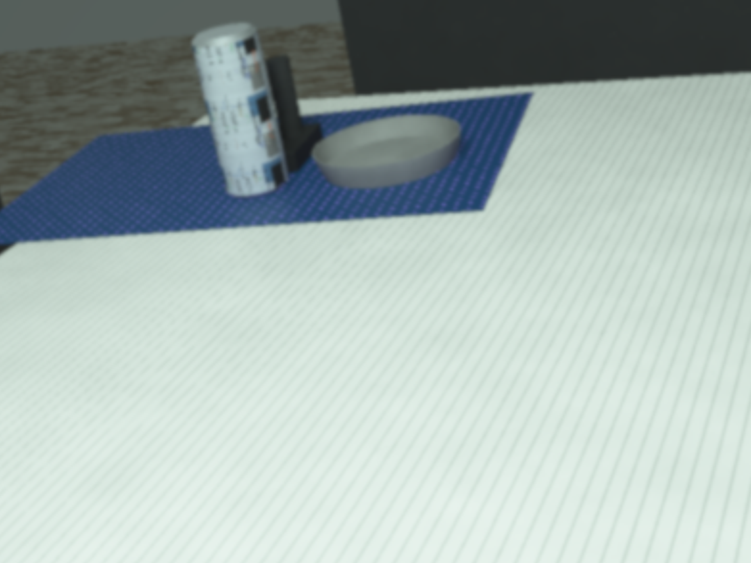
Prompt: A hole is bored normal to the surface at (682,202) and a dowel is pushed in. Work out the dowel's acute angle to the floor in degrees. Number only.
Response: 90

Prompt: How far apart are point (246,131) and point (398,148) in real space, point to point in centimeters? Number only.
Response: 14

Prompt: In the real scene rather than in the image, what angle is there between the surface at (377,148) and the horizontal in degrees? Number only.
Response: 2

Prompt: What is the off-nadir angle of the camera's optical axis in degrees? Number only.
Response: 66

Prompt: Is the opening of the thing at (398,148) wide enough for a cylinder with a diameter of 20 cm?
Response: nope

